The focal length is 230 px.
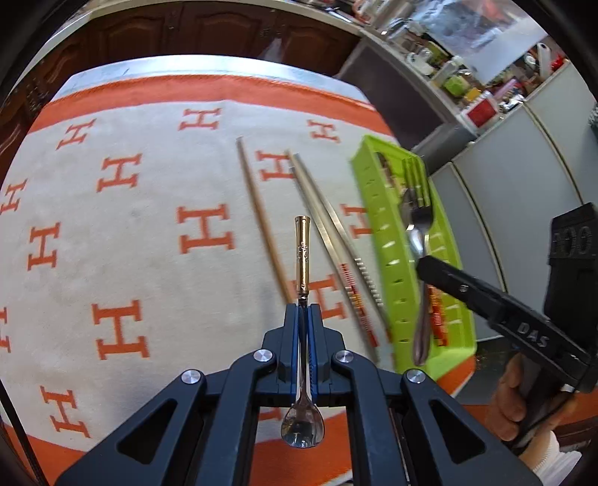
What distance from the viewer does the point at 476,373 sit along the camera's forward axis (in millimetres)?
544

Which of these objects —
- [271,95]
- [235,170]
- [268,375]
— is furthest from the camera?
[271,95]

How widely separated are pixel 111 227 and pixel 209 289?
10.7 cm

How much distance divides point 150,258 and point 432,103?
2.634ft

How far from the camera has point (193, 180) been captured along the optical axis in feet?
0.648

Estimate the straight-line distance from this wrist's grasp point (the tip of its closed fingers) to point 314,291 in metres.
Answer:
0.078

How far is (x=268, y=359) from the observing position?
75 millimetres

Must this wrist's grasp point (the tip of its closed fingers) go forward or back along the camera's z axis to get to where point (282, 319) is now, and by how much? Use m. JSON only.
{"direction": "forward", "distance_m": 0.056}

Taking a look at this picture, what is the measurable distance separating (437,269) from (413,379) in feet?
0.321

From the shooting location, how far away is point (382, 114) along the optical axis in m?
0.696

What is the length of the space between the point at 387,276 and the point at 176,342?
0.691 ft

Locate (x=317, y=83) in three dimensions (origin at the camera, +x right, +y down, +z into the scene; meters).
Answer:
(0.040, -0.349, 0.377)

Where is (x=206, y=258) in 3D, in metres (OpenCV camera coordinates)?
(-0.075, 0.004, 0.179)

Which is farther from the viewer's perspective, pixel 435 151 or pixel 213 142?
pixel 435 151

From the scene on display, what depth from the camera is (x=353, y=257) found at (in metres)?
0.237

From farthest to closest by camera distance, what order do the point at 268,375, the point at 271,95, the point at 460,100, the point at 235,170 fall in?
the point at 460,100, the point at 271,95, the point at 235,170, the point at 268,375

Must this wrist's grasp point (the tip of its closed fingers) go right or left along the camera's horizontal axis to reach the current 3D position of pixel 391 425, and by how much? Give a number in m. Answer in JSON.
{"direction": "right", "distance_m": 0.025}

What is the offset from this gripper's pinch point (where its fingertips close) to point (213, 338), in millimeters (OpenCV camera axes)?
(-64, 30, 29)

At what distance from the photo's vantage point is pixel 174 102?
0.728 feet

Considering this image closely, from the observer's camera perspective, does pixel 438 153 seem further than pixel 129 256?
Yes

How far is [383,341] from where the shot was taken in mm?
216

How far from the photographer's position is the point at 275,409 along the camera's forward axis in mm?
154

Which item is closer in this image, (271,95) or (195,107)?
(195,107)

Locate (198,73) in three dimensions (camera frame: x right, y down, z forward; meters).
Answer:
(-0.163, -0.295, 0.263)

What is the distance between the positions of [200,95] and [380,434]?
36.6cm

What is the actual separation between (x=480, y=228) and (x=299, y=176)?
57.7 cm

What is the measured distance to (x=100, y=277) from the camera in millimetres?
135
